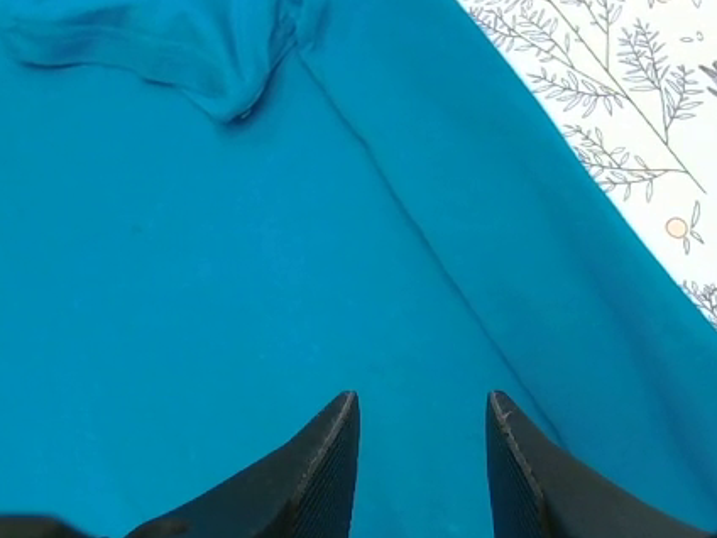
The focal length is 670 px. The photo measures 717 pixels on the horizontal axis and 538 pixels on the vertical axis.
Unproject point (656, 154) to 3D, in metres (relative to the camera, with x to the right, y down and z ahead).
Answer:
(0.123, -0.047, 0.267)

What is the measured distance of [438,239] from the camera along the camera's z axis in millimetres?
284

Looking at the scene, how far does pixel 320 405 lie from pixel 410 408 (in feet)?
0.129

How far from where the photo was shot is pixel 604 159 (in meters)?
0.274

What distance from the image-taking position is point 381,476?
0.871 feet

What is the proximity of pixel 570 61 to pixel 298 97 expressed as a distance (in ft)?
0.418

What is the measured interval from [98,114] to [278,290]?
14.6 cm

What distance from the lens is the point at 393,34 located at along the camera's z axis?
1.036ft

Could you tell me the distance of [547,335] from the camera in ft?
0.844

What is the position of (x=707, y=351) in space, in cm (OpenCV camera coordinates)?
(12.6, 2.9, 22.7)

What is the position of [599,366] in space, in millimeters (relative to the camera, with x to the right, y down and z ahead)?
(93, 37, 246)

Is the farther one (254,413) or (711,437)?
(254,413)

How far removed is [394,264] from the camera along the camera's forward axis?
28.9 cm

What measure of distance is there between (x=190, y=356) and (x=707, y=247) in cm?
22.6

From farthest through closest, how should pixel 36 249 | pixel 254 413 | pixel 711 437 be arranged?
pixel 36 249 > pixel 254 413 > pixel 711 437

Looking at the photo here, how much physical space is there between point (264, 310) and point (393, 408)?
75 mm

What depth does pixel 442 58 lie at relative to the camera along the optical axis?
304mm

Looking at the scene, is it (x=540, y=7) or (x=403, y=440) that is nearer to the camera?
(x=403, y=440)

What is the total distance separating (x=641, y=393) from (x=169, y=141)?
251 millimetres

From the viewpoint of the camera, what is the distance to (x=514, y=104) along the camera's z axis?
0.286 meters

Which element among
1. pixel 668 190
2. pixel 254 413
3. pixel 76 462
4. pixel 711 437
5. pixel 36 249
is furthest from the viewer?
pixel 36 249

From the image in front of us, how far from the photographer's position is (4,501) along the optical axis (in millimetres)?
317
